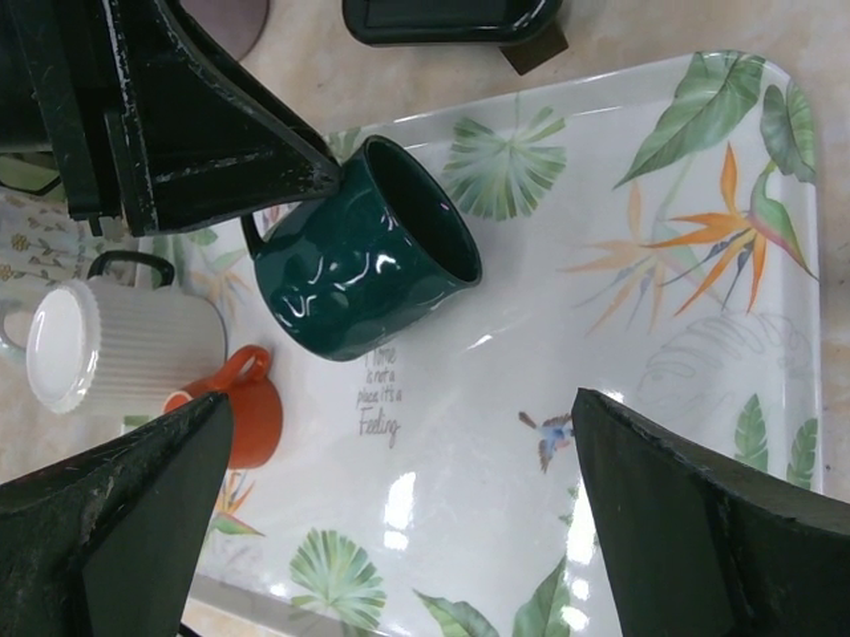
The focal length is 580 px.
A crop window starts centred on the image; to move it farther from the tray @ (651,398), should it slide left or right?
Answer:
left
To set a cup down as far from the tray @ (651,398) as possible, which side of the image should it go on, left or right?
Answer:
left
